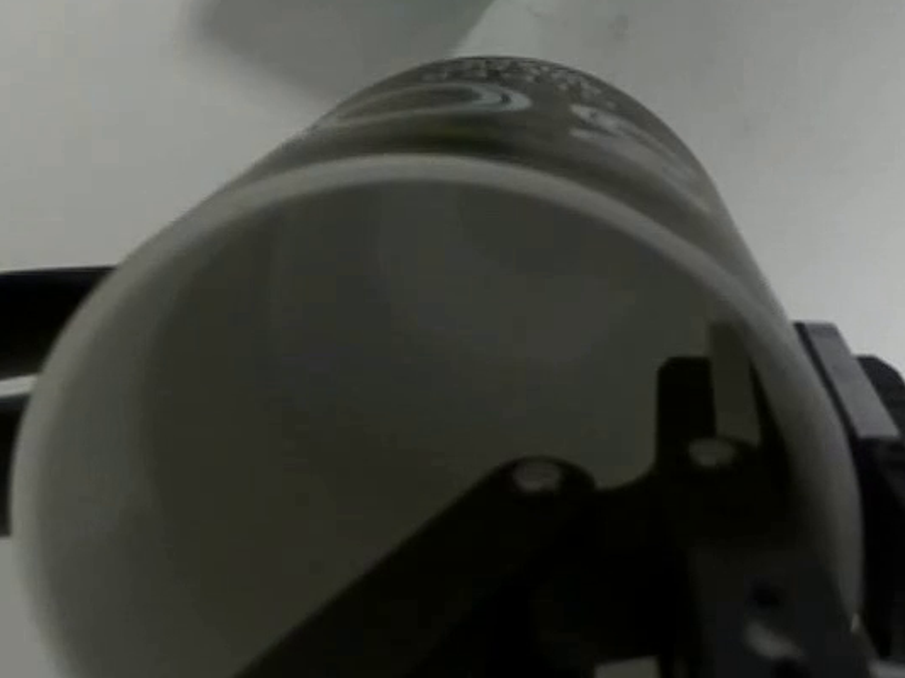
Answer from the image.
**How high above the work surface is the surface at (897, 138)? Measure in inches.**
It's 0.0 inches up.

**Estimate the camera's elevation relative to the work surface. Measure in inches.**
The camera is at 10.7 inches.

